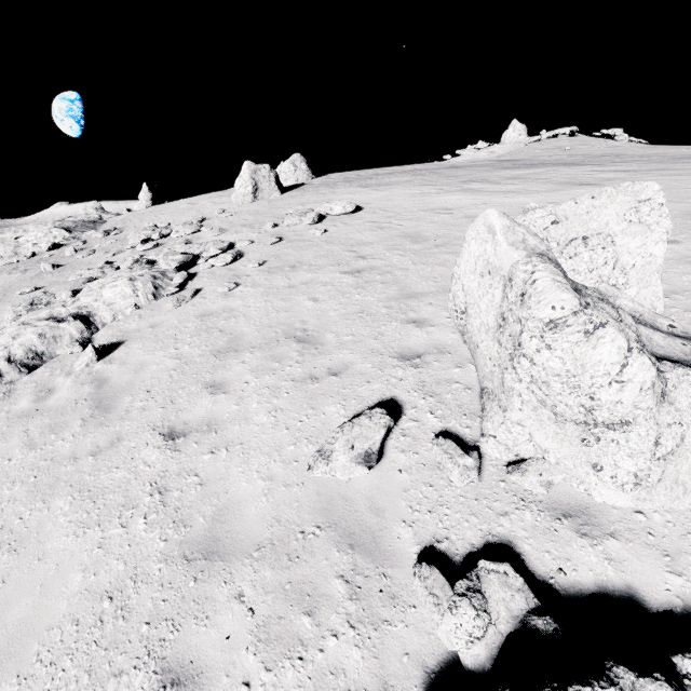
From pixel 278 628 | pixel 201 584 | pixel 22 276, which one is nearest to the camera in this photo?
pixel 278 628

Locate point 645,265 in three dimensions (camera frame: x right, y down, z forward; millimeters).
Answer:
(5044, -1354, 5816)

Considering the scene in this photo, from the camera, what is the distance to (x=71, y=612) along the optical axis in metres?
3.86

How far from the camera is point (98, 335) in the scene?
30.8 feet

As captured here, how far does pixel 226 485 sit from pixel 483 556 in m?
3.33

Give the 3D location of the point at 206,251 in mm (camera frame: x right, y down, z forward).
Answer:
(-5255, -3578, 13086)

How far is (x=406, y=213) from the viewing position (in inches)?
545

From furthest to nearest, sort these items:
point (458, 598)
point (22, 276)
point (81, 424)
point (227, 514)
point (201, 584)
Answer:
1. point (22, 276)
2. point (81, 424)
3. point (227, 514)
4. point (201, 584)
5. point (458, 598)

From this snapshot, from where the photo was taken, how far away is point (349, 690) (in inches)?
117

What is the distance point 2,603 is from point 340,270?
8.82 meters

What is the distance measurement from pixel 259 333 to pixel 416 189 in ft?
44.4

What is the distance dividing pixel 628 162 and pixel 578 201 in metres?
16.4

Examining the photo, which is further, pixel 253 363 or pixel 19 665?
pixel 253 363

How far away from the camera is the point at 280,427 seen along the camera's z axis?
5488mm

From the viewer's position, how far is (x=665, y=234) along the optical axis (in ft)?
18.7

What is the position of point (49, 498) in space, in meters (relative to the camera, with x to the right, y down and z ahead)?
(-4.45, 2.29, 5.18)

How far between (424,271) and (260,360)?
4815 mm

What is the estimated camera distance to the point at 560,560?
11.2ft

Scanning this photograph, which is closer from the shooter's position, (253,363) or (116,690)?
(116,690)

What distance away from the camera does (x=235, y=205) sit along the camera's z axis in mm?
22219

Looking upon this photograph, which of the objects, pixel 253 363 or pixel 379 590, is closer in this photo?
pixel 379 590

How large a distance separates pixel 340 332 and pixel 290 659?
5258 mm

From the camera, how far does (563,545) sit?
3.52 metres
